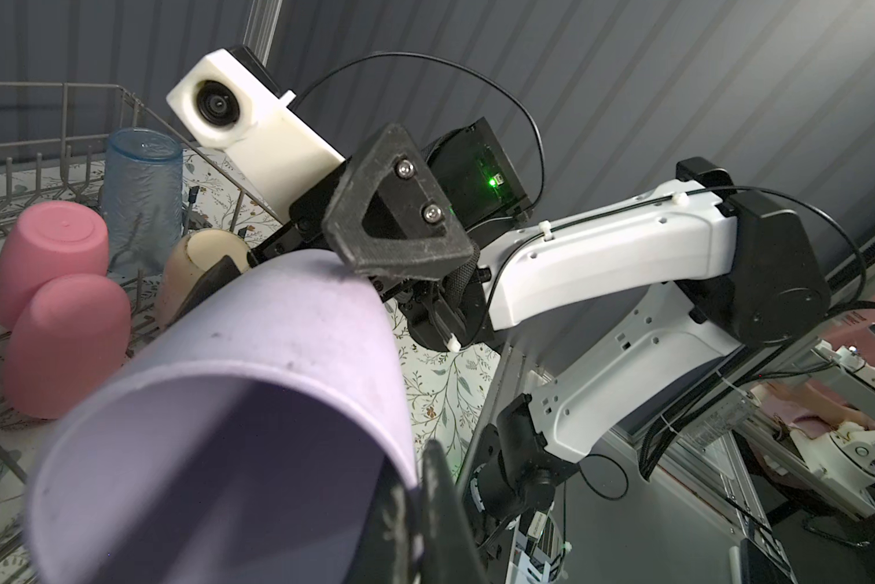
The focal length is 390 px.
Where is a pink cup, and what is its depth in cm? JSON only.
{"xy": [66, 348], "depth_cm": 28.2}
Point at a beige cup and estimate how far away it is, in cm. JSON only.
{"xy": [201, 249], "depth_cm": 39.7}
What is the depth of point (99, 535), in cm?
8.8
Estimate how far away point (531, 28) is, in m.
0.598
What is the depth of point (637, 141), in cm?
58.7
